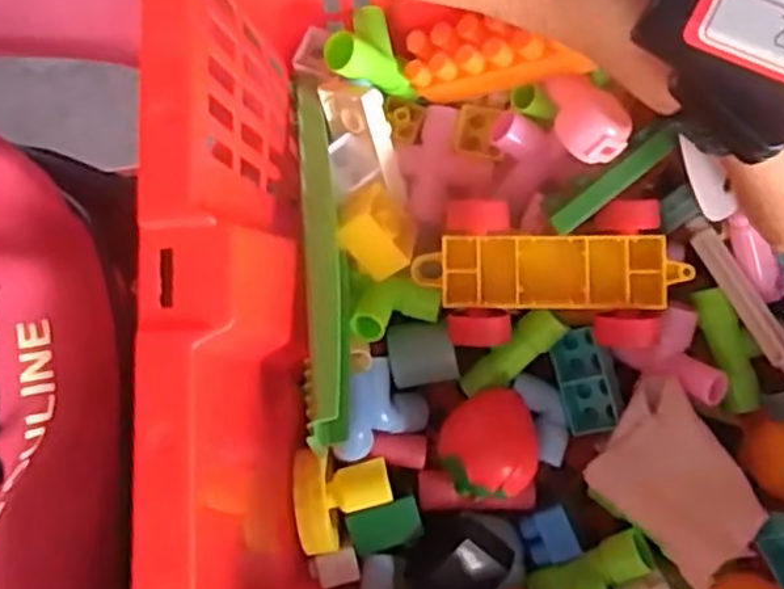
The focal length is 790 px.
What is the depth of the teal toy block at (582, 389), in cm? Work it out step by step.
Opposite edges: (574, 329), (600, 434)
Physical size ≈ 5.1 cm
Size in the image = √((600 - 574)² + (434 - 329)²) = 108 px
Depth = focal length · physical size / size in the image = 790 · 5.1 / 108 = 37.3 cm
